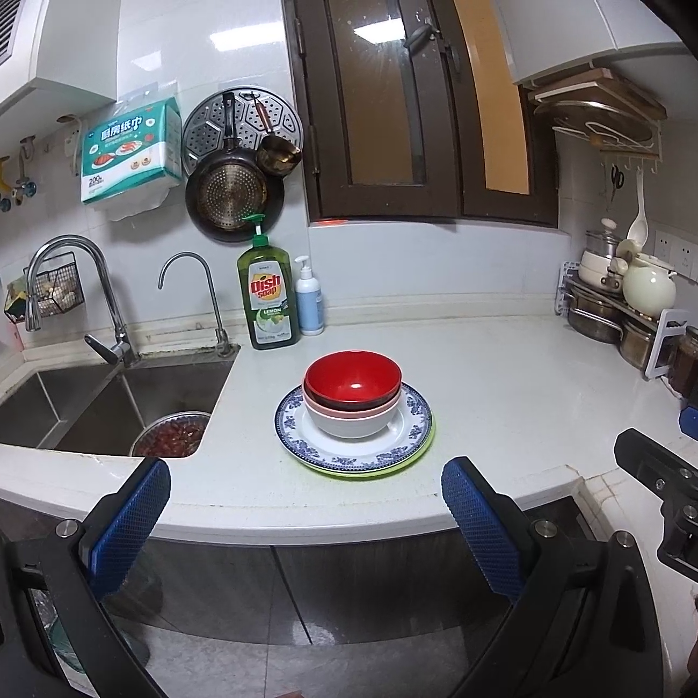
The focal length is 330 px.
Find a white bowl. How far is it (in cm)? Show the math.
Pixel: (341, 427)
Edge pixels: (312, 419), (391, 419)
Apparent size = 391 - 312 = 79 px
Real size: about 9.4 cm
Depth = focal length * real size / apparent size = 330 * 9.4 / 79 = 39.3 cm
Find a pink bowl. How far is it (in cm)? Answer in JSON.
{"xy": [320, 408], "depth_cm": 37.0}
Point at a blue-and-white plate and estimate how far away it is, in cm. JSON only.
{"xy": [404, 440], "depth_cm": 38.6}
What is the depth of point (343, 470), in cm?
35.1
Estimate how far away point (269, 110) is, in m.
0.547
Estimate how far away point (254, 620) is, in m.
0.537
